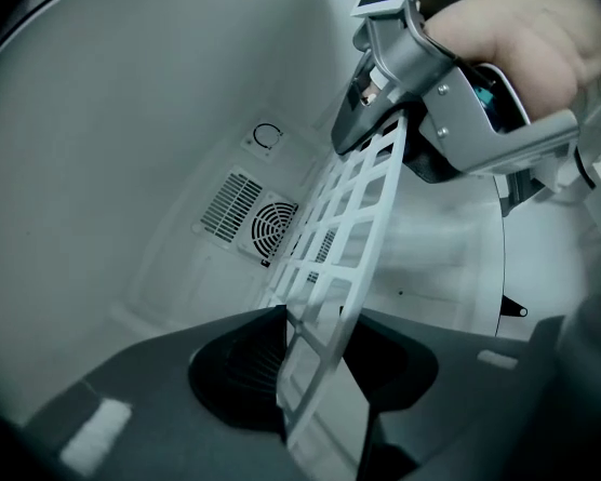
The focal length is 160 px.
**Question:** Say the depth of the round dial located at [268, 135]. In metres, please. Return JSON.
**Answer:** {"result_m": 0.223}

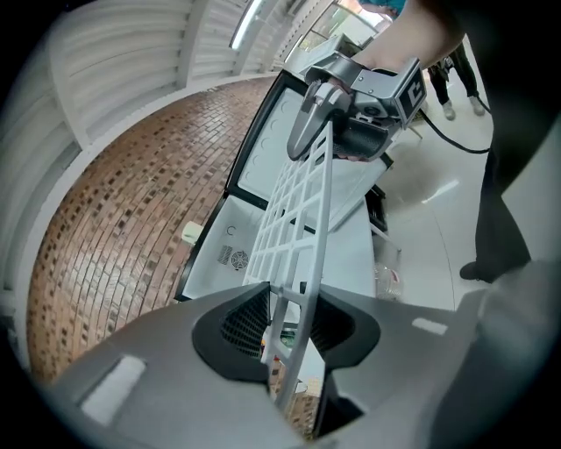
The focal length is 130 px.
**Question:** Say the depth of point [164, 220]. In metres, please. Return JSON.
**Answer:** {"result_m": 0.613}

